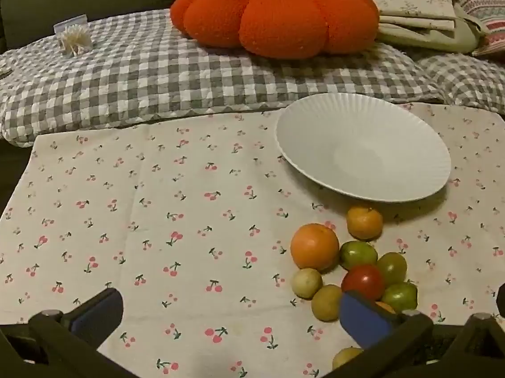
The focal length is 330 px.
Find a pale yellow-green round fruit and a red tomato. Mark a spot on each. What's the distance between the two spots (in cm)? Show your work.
Pale yellow-green round fruit: at (305, 283), depth ≈ 25.5 cm
Red tomato: at (365, 279), depth ≈ 24.3 cm
Offset across the image ≈ 4.7 cm
Depth offset = 25.5 - 24.3 = 1.2 cm
Total distance = √(offset across the image² + depth offset²) = √(4.7² + 1.2²) = 4.9 cm
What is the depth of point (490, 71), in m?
0.491
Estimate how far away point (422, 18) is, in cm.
51.9
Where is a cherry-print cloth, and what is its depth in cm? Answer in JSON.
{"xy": [184, 214], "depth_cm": 34.1}
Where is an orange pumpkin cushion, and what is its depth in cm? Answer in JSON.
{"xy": [281, 15], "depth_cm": 39.9}
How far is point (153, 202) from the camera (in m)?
0.354
